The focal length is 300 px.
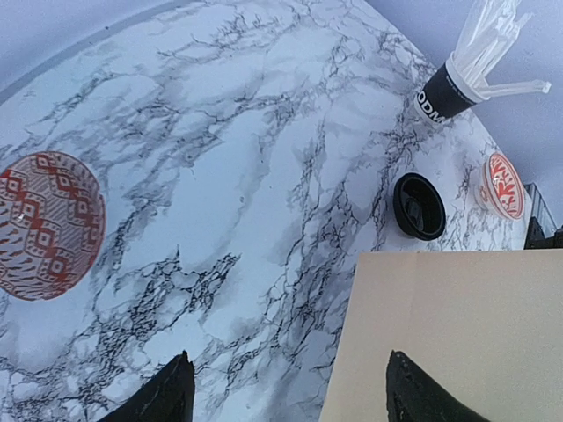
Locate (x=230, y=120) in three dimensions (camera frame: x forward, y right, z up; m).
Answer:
(0.310, -0.062, 0.105)

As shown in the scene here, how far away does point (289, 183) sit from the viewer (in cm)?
31.4

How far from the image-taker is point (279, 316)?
0.271 meters

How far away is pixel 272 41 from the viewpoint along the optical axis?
1.209 ft

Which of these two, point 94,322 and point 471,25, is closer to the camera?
point 94,322

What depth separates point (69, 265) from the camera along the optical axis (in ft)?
0.664

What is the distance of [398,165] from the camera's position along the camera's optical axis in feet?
1.246

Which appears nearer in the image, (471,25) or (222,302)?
(222,302)

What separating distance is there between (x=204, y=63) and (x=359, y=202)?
252 millimetres

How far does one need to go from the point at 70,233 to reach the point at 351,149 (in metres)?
0.321

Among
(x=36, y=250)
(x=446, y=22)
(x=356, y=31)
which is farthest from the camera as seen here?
(x=446, y=22)

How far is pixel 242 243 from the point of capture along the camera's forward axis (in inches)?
10.96

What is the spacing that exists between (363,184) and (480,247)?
0.240m

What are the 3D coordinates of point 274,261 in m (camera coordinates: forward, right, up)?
(0.284, -0.012, -0.043)

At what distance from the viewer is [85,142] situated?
0.247m

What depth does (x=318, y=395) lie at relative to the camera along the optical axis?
260 millimetres

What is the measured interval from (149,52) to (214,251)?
0.843 ft
